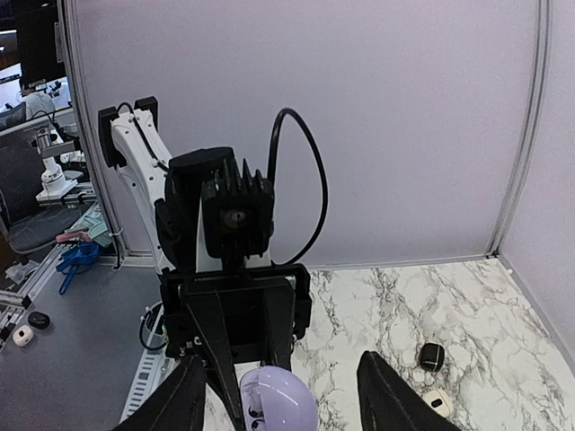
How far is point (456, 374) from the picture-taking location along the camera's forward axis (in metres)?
0.427

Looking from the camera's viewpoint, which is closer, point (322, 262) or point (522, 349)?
point (522, 349)

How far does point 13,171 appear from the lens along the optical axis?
4.936ft

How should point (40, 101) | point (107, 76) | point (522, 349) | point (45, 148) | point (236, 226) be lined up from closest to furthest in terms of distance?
point (236, 226), point (522, 349), point (107, 76), point (45, 148), point (40, 101)

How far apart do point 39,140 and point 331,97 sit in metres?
0.773

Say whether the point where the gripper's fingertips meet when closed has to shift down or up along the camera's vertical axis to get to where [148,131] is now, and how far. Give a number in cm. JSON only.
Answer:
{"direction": "up", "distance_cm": 16.6}

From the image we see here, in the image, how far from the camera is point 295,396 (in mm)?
116

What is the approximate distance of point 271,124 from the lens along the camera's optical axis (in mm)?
595

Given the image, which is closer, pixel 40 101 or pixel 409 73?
pixel 409 73

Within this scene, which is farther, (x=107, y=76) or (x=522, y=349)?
(x=107, y=76)

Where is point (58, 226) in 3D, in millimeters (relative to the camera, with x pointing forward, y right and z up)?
(1514, -1308, -77)

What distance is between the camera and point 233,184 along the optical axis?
5.72 inches

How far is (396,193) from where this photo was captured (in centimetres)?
66.7

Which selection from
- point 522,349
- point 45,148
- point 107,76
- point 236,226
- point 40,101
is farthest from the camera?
point 40,101

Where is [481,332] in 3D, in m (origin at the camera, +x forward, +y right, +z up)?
(0.493, 0.398, -0.236)

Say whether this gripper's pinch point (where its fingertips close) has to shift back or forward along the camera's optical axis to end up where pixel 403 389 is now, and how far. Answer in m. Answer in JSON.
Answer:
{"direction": "back", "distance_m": 0.026}

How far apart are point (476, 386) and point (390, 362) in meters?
0.167

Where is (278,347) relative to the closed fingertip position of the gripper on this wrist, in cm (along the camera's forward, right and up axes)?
(6.5, -0.2, -2.1)

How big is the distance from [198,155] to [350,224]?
1.699 feet

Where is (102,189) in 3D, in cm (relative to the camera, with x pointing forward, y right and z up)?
(66.1, -42.5, 5.9)

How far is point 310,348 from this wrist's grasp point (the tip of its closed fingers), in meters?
0.462

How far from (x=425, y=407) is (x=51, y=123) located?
36.65 inches

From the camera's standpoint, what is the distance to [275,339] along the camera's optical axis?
0.161m

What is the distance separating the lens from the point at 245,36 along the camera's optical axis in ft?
1.655

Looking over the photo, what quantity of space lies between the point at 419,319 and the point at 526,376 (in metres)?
0.254

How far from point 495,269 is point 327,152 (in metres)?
0.521

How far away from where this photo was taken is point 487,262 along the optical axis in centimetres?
66.8
